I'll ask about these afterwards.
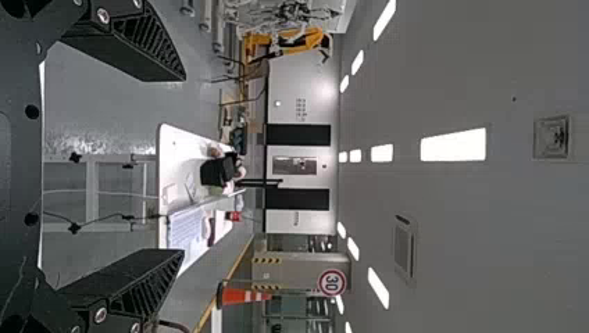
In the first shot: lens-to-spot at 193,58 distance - 334 centimetres.
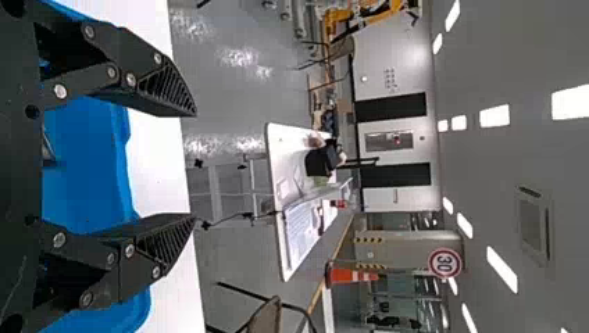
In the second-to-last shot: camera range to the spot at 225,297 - 451 centimetres.
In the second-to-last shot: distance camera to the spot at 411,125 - 407 centimetres.
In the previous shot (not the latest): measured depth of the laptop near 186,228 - 125 centimetres.
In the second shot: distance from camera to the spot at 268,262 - 271 centimetres.
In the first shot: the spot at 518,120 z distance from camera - 208 centimetres.
